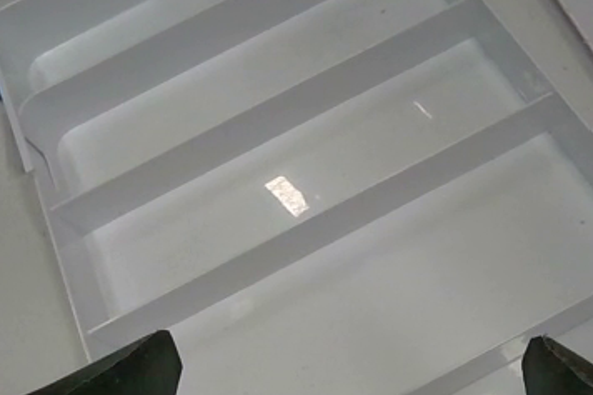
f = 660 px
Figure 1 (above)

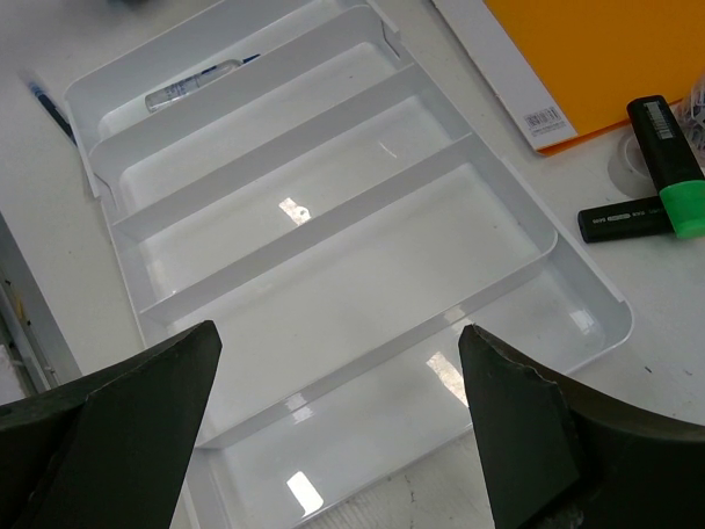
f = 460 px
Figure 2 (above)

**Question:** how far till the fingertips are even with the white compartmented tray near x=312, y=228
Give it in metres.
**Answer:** 0.153

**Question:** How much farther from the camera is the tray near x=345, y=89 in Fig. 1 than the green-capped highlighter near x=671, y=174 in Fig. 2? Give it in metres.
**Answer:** 0.096

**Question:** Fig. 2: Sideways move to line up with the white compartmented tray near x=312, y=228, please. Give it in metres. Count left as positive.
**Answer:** 0.026

